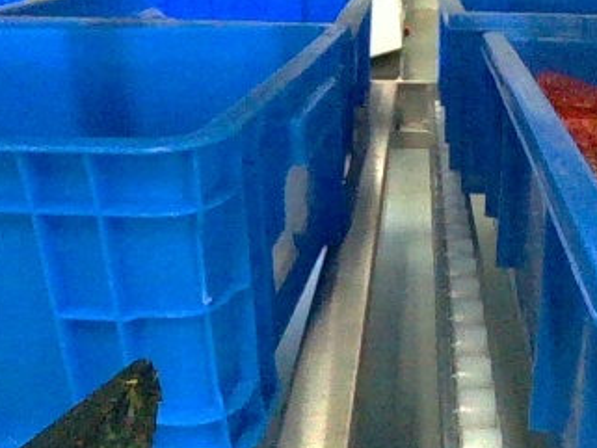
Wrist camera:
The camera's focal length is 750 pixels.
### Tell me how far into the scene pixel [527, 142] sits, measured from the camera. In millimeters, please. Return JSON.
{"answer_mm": 358}

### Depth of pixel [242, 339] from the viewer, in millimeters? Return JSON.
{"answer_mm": 376}

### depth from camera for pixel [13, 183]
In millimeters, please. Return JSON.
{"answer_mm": 323}

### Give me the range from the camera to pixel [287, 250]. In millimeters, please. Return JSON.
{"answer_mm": 462}

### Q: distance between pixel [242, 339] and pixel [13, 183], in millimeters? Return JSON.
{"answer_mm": 128}

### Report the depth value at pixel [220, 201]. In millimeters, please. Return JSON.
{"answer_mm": 324}

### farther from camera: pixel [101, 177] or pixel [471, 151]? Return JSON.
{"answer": "pixel [471, 151]"}

